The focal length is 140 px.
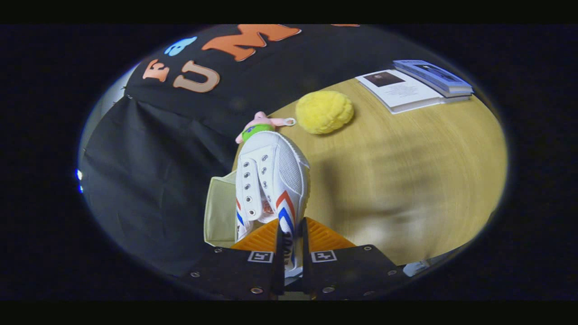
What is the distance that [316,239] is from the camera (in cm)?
9.4

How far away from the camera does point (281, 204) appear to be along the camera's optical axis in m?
0.118

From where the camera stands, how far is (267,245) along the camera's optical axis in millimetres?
88

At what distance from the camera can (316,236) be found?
0.097 metres

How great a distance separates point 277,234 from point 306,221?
3.4cm

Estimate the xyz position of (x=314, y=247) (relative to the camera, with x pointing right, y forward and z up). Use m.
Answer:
(0.022, 0.083, -0.056)

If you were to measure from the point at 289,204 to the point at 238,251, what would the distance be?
2.41 inches

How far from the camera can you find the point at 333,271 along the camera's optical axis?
0.052 meters

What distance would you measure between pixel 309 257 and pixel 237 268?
0.136ft

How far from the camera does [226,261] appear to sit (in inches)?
2.37

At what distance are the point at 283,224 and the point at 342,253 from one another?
62 millimetres

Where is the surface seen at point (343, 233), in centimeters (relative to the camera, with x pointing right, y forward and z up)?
(13.4, 25.2, -14.2)

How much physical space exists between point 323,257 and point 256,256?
0.041 meters

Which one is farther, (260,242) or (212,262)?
(260,242)

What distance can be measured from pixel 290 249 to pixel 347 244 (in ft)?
0.182

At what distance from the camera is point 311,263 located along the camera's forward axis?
60mm

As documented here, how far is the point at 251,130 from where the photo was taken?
0.481 meters

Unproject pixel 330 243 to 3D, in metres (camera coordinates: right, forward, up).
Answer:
(0.036, 0.087, -0.056)

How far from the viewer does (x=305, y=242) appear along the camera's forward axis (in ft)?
0.298

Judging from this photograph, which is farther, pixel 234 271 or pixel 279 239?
pixel 279 239
